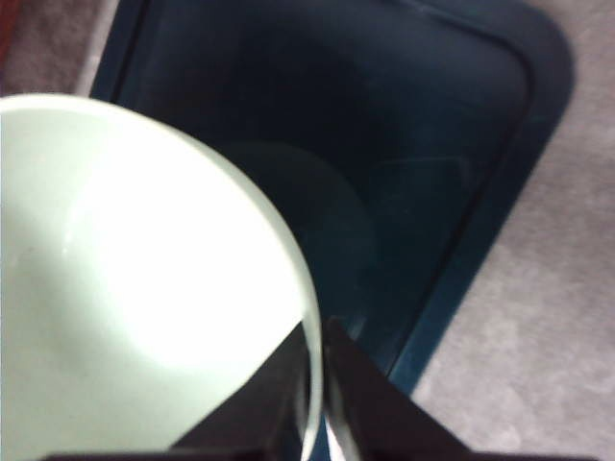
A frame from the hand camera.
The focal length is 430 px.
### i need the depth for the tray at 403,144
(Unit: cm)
Somewhere near 14.9 centimetres.

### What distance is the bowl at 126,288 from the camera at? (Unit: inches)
It's 6.2 inches away.

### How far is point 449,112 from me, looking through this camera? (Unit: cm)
14.4 centimetres.

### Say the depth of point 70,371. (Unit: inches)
It's 6.1 inches away.

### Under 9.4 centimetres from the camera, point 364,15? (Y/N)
N

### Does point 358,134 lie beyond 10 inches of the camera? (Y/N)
N

